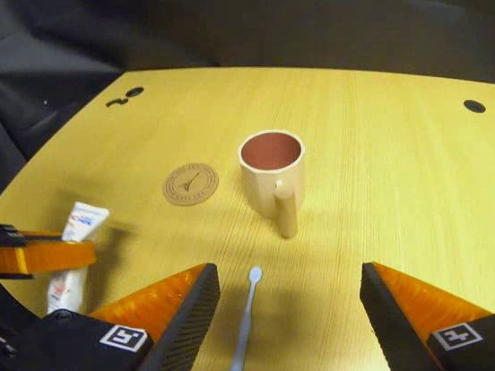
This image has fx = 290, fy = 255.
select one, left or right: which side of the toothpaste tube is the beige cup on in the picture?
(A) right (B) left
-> A
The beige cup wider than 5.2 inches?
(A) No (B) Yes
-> A
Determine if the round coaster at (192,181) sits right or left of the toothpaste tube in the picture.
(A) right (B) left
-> A
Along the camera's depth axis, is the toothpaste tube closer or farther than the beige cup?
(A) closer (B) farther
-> A
